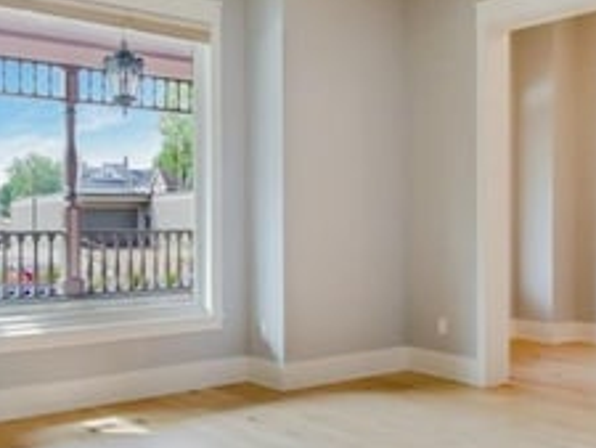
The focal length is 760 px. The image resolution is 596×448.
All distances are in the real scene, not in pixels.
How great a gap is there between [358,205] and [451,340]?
115cm

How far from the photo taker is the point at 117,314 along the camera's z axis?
4.92 m

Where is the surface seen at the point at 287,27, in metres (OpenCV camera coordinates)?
(-0.05, -1.27, 4.99)

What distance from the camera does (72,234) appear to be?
5.44 m

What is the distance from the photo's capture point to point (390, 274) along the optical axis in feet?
18.1

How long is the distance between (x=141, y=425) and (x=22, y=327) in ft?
3.14

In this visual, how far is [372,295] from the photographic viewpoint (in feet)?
17.8

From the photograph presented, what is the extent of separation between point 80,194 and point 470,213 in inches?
105

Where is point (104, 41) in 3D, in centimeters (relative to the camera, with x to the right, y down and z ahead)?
(-127, -122, 528)

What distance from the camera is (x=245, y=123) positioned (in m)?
5.26

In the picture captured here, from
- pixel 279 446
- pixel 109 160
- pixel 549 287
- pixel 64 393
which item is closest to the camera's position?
pixel 279 446

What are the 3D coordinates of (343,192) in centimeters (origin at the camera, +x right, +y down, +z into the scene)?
(33, -22, 528)

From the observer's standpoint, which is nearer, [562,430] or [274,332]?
[562,430]

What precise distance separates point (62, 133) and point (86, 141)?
0.16 metres

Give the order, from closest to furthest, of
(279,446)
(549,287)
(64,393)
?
(279,446), (64,393), (549,287)

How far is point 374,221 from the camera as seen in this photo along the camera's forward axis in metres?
5.45

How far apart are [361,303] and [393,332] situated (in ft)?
1.25

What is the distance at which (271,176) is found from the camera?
5070mm

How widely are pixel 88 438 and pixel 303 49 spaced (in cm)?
272

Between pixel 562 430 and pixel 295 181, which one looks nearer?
pixel 562 430

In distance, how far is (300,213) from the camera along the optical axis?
506 cm

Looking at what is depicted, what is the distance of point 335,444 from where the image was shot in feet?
12.2
